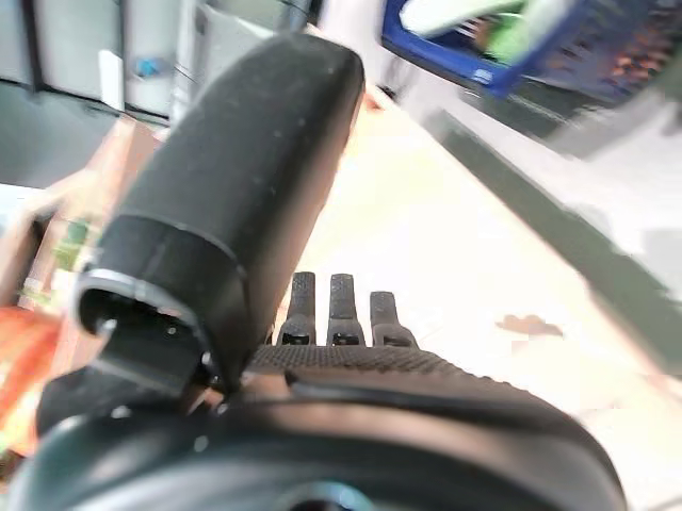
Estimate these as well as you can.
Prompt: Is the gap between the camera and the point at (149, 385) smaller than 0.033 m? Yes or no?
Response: No

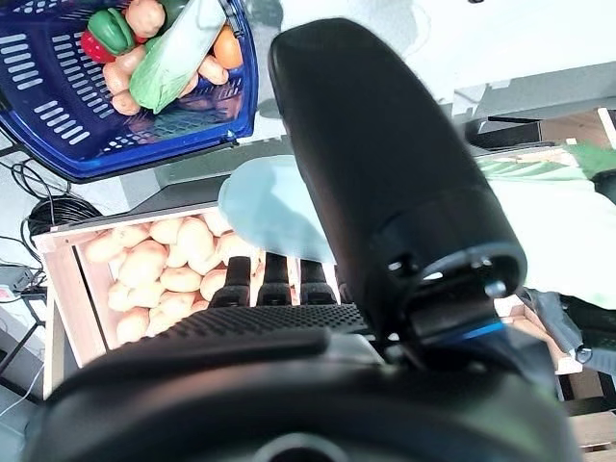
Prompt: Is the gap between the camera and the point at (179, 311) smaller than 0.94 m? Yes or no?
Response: Yes

